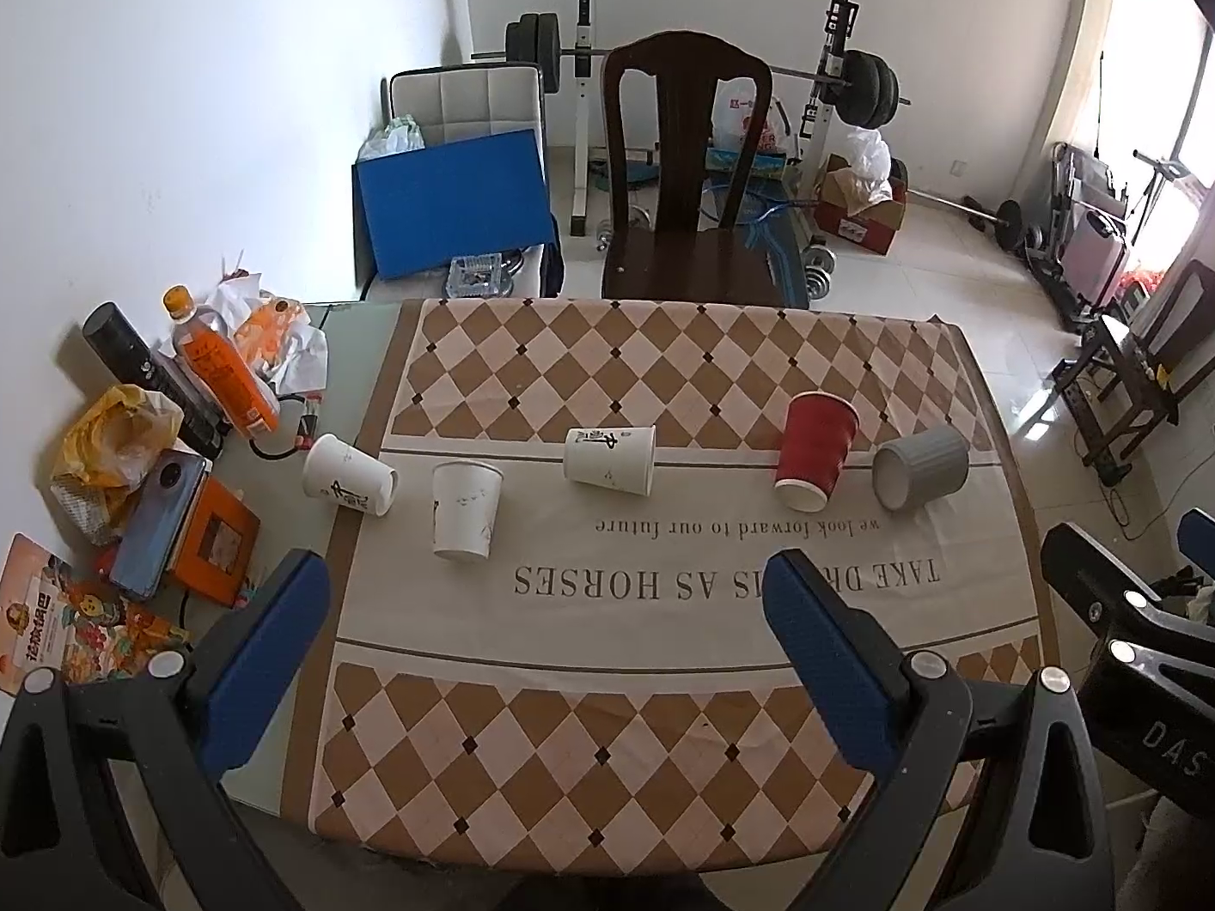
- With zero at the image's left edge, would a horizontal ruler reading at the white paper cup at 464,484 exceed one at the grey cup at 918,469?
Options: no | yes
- no
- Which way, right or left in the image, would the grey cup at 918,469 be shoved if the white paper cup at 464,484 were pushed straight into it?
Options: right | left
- right
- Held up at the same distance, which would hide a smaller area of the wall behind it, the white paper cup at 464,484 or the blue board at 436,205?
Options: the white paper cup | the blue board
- the white paper cup
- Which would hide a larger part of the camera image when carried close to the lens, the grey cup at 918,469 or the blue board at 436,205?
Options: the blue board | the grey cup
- the blue board
